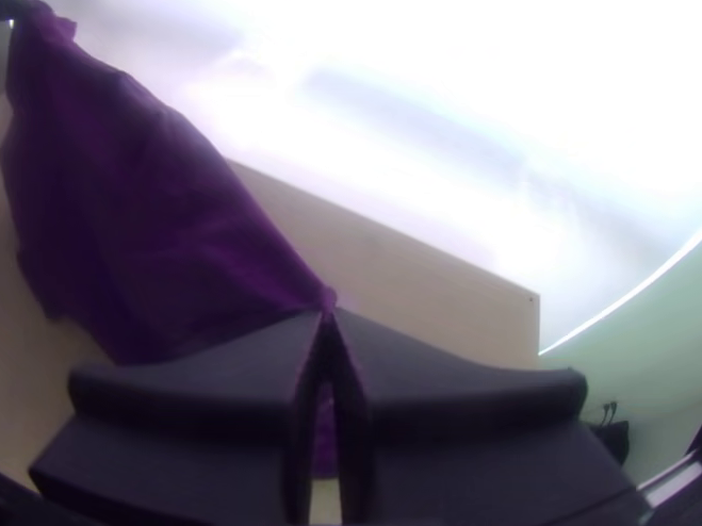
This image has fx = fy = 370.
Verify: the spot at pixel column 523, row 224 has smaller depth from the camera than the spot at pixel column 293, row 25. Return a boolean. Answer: False
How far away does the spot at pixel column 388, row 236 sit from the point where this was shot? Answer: 557 millimeters
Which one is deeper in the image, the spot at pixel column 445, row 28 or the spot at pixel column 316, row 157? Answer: The spot at pixel column 316, row 157
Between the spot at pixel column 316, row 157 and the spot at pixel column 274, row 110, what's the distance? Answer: 120 millimeters
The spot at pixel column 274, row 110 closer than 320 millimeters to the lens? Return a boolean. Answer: False
